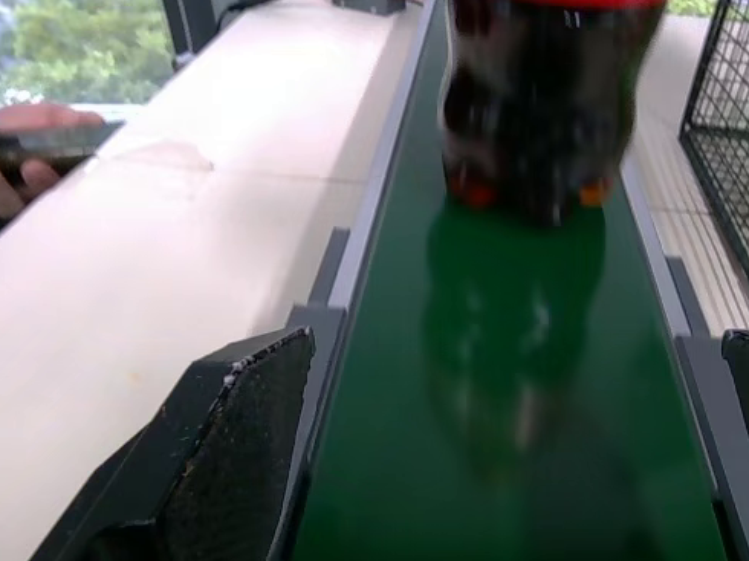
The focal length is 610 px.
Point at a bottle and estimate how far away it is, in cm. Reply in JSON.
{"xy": [543, 103], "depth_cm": 17.5}
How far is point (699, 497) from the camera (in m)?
0.117
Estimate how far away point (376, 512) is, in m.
0.112
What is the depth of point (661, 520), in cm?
11.3
